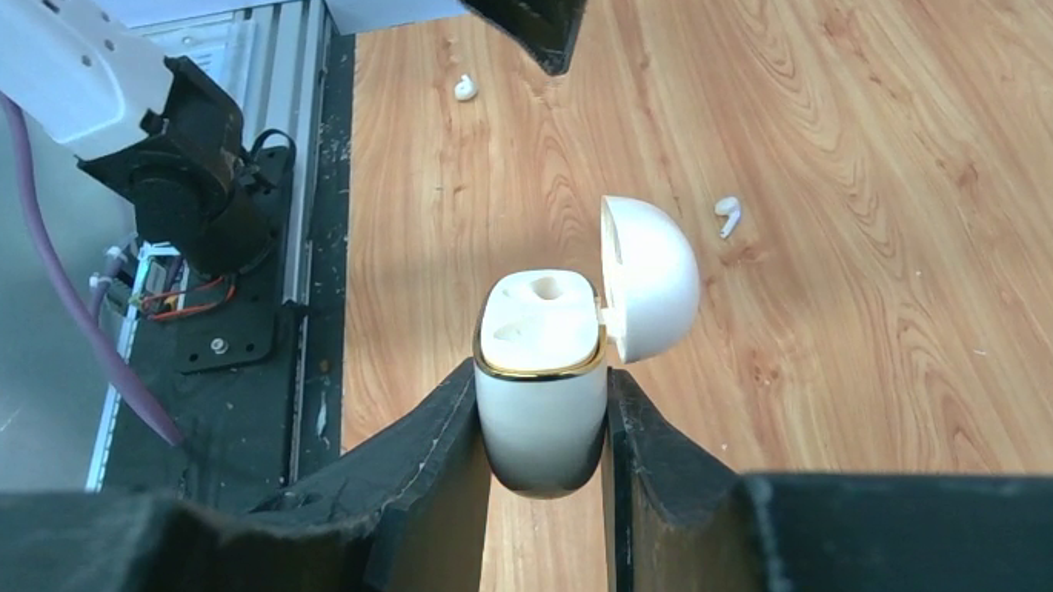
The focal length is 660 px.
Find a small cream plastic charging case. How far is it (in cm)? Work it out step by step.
Location: (546, 326)
Opposite edges: (489, 458), (657, 210)
Span in the image = sqrt((657 - 489)^2 + (458 - 210)^2) = 300 px
Actual span: about 5.0 cm
Depth = focal length * actual span / span in the image = 660 * 5.0 / 300 = 11.0 cm
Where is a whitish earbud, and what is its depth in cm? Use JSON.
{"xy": [727, 206], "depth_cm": 47.6}
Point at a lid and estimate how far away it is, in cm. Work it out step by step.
Location: (651, 271)
Opposite edges: (648, 357), (650, 205)
Span in the image = sqrt((650 - 648)^2 + (357 - 205)^2) = 152 px
Actual span: about 2.5 cm
Depth = focal length * actual span / span in the image = 660 * 2.5 / 152 = 10.9 cm
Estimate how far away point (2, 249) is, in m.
0.527
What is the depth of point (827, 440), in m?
0.393
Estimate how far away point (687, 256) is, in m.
0.106
